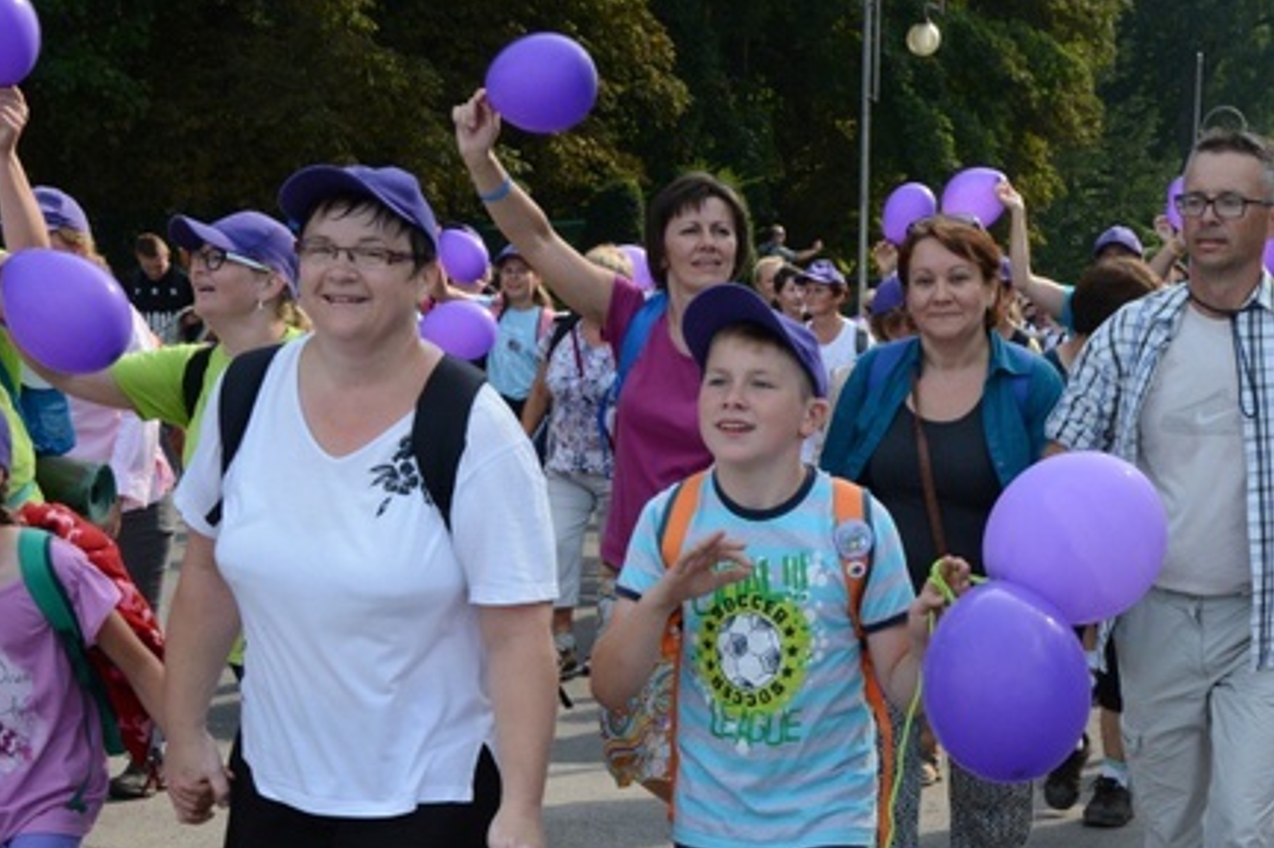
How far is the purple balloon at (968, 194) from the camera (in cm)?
888.3
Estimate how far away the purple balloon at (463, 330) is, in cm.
918.8
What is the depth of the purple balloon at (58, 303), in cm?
481.6
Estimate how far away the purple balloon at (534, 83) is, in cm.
539.8
